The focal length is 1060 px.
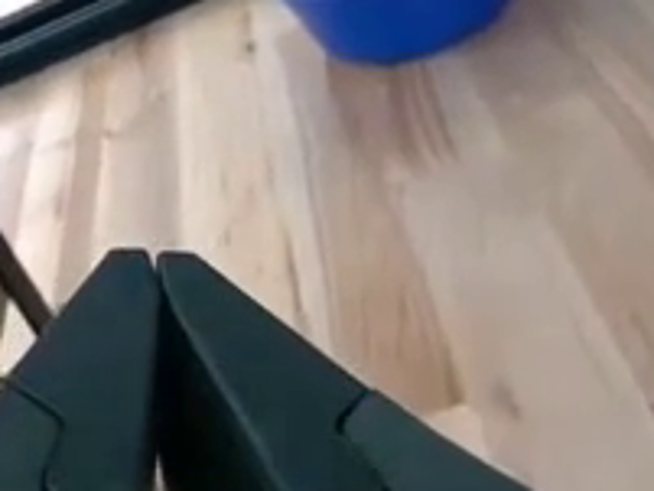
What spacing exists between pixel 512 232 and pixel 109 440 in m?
0.33

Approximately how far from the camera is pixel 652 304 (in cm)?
34.4

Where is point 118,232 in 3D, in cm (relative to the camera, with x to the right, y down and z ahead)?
(-9.5, -0.5, 47.9)

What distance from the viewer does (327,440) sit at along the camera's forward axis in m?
0.07

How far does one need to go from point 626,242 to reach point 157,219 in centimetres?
19.9

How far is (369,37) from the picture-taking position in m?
0.50

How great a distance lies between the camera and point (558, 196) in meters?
0.40

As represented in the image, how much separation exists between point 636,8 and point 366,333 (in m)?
0.20

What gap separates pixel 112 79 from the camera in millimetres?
609

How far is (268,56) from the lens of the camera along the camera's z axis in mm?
559

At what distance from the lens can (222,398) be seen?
78 mm

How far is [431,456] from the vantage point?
7.1cm

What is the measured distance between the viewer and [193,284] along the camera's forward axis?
9.8 cm

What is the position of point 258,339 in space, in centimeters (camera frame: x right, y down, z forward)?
(-0.6, 0.7, 8.6)

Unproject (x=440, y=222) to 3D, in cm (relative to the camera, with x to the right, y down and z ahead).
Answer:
(3.9, -0.9, 40.6)

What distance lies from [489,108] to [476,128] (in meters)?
0.01
